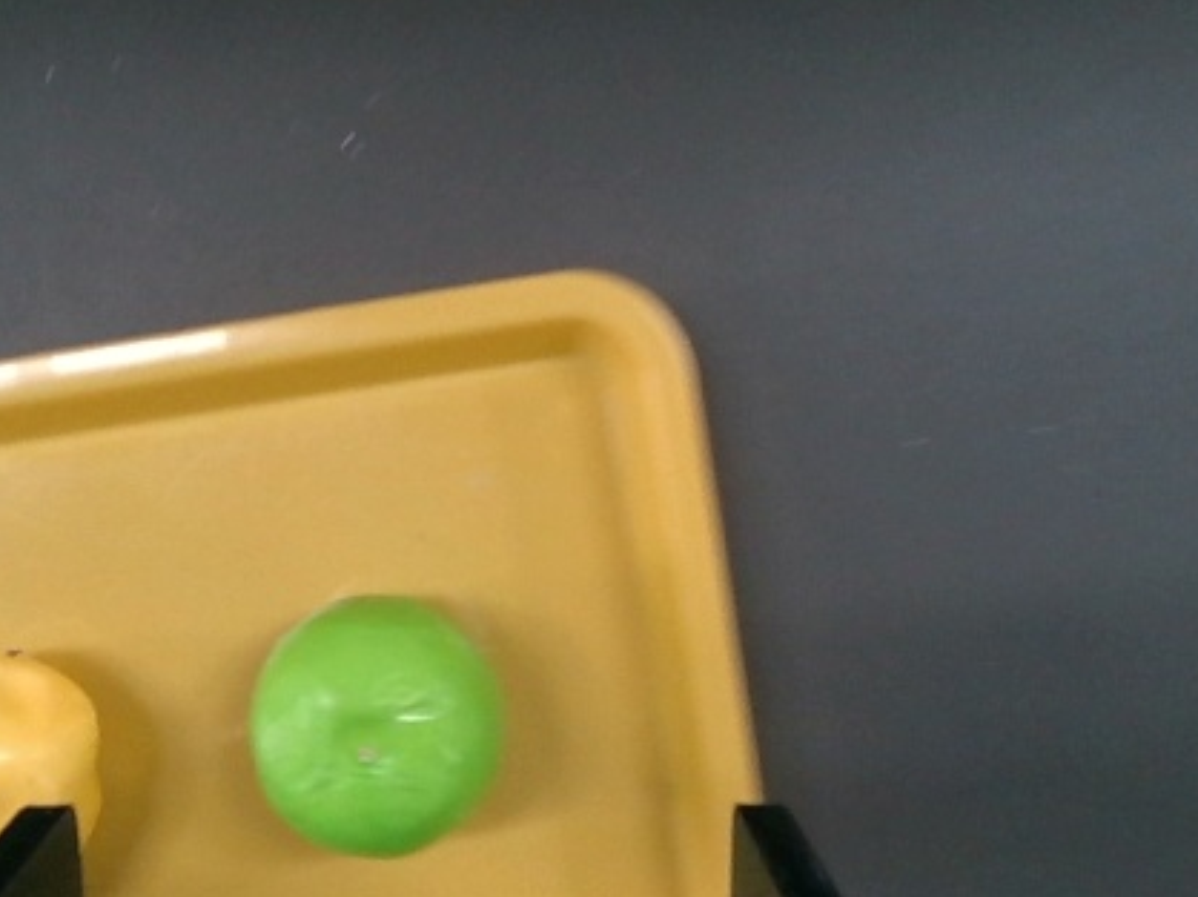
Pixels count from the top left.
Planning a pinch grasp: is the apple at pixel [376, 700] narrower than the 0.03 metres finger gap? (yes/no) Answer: no
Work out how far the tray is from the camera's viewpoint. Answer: 0.370 metres
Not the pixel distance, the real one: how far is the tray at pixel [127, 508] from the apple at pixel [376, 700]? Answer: 0.119 metres
